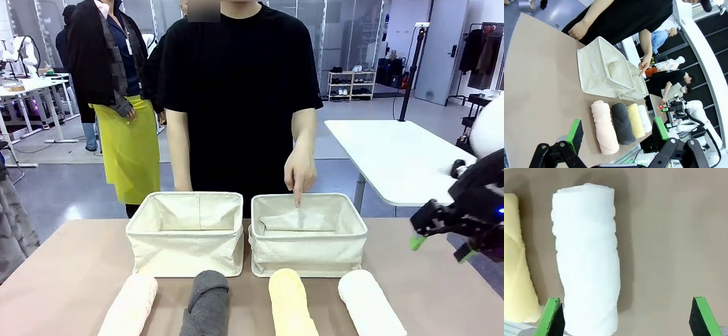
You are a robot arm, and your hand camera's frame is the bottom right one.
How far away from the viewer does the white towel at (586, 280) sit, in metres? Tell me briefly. From the viewpoint of this photo, the white towel at (586, 280) is 0.277 metres away.
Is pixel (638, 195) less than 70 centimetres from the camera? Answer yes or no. Yes.
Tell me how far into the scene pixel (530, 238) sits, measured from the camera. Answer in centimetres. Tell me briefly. Looking through the camera, pixel (530, 238) is about 38.0 centimetres away.
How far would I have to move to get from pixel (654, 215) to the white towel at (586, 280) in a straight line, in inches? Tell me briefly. The real-world distance between pixel (654, 215) and the white towel at (586, 280) is approximately 4.9 inches.
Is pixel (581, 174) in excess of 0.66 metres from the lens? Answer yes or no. No.
